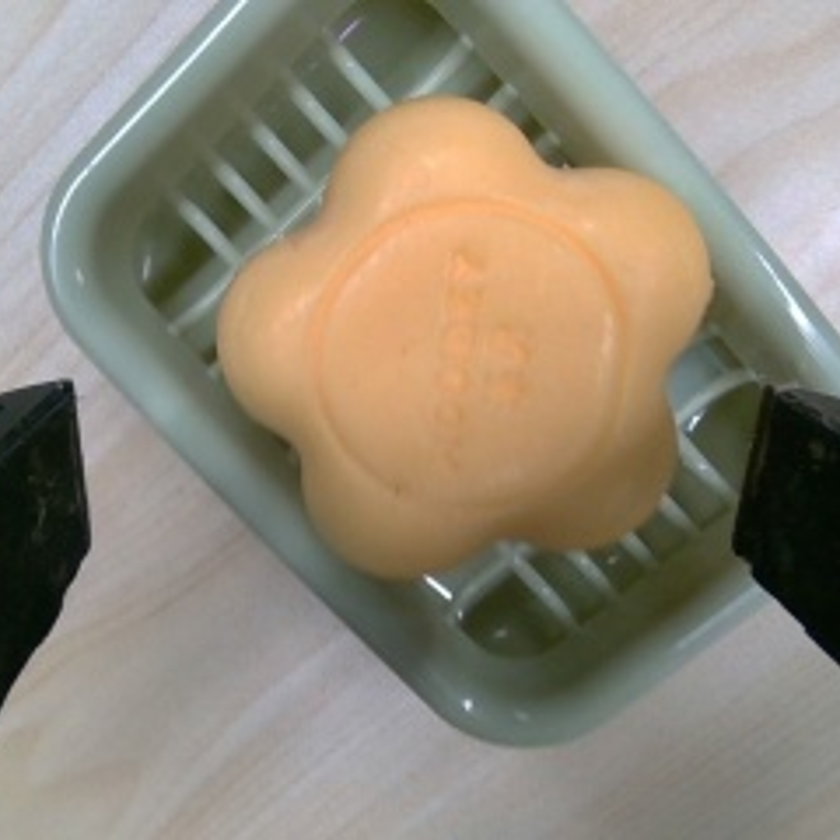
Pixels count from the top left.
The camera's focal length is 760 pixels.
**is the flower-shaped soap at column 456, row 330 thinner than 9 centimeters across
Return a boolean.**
True

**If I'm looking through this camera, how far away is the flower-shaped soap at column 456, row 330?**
About 9 centimeters from the camera.

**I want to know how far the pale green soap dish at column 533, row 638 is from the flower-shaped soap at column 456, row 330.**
approx 7 centimeters

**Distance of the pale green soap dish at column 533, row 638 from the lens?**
Maybe 14 centimeters.

